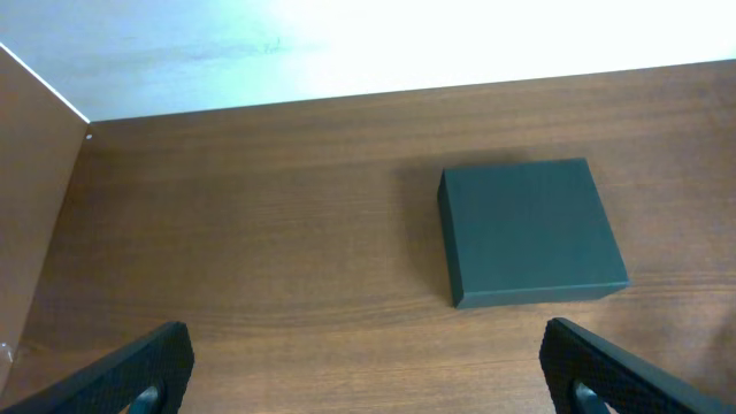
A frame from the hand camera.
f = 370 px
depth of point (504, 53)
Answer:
about 25.4 inches
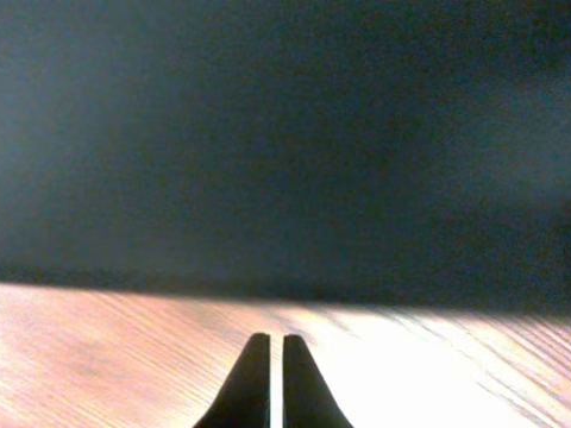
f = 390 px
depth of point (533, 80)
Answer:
about 4.0 inches
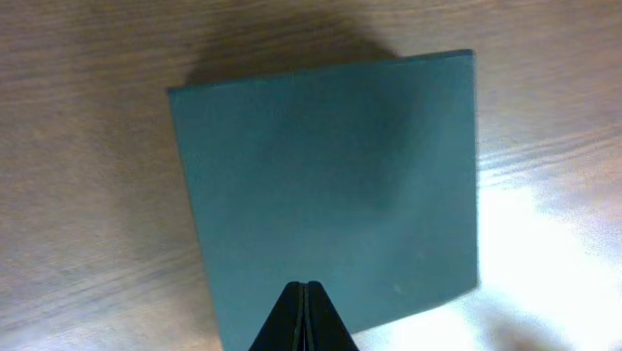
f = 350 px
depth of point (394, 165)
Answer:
about 9.3 inches
